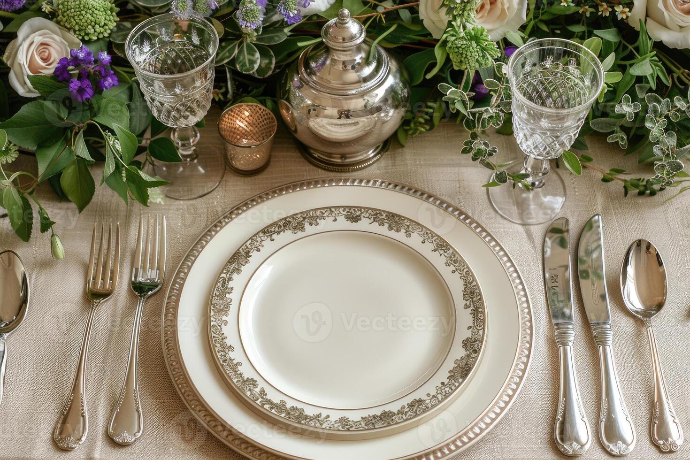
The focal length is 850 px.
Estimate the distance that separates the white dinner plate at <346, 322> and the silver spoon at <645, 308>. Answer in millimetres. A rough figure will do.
262

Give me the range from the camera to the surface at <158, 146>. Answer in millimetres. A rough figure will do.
807

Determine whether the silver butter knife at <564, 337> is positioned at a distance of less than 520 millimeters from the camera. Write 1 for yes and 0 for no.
0

